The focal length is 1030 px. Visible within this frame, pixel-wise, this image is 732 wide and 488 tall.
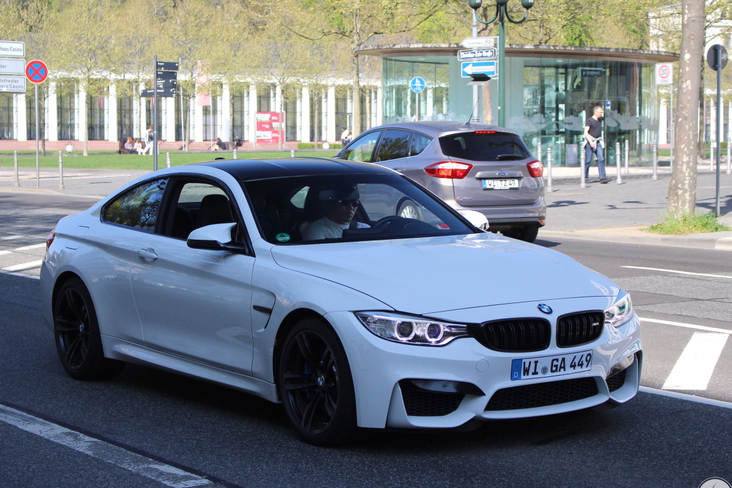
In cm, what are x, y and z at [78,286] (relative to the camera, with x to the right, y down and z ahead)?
(-190, 28, 679)

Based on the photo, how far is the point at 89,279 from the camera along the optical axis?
6657mm

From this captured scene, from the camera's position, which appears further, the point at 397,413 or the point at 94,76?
the point at 94,76

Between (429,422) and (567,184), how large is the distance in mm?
24800

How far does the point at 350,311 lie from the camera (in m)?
4.75

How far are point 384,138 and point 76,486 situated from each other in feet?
35.7

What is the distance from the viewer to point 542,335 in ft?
15.5

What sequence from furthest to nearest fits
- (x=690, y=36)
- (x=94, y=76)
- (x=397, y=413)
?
1. (x=94, y=76)
2. (x=690, y=36)
3. (x=397, y=413)

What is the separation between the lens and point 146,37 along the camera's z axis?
69.5 m

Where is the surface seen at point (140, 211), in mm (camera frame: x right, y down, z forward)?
(-1448, -206, 6606)

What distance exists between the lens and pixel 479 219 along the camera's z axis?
6.51 m

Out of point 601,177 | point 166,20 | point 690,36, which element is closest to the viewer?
point 690,36

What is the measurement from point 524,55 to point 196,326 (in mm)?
28152

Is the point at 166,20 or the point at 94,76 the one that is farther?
the point at 166,20

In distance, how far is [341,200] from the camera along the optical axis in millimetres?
5946

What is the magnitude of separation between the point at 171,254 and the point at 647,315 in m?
4.72

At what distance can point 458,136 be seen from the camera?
14.0 metres

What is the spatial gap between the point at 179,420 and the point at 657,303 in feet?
18.3

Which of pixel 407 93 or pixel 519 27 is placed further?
pixel 519 27

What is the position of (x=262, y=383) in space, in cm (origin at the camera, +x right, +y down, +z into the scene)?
(-53, 72, 531)

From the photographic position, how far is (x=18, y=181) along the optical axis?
103 feet

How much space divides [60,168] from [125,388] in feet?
76.6

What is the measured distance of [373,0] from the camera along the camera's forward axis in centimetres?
3891
